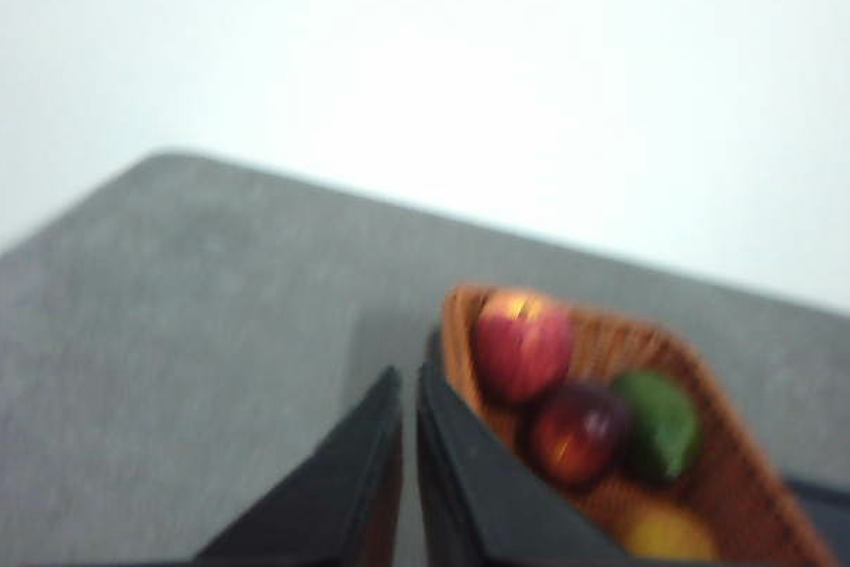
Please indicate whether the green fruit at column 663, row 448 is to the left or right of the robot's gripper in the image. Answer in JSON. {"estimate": "right"}
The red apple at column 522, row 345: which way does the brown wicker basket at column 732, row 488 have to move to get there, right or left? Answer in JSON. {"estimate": "left"}
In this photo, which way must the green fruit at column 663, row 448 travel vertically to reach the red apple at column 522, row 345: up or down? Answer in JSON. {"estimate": "up"}
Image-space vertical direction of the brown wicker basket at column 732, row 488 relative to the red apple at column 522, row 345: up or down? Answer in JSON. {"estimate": "down"}
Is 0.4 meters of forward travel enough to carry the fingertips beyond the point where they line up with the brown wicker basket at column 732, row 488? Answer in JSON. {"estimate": true}
